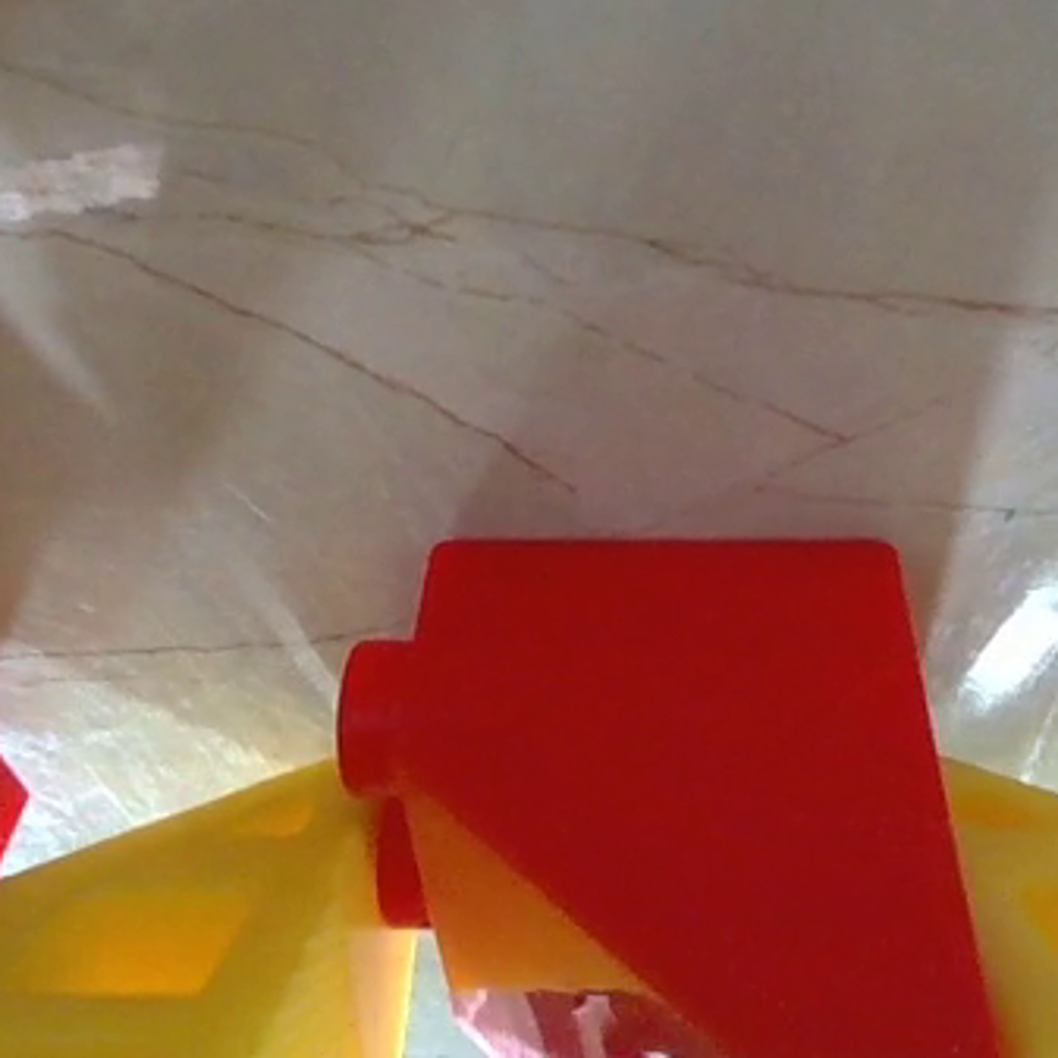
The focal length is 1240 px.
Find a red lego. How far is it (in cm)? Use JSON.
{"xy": [689, 726], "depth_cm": 6.8}
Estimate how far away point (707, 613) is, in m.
0.07
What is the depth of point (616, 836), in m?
0.06
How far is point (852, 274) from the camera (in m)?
0.06
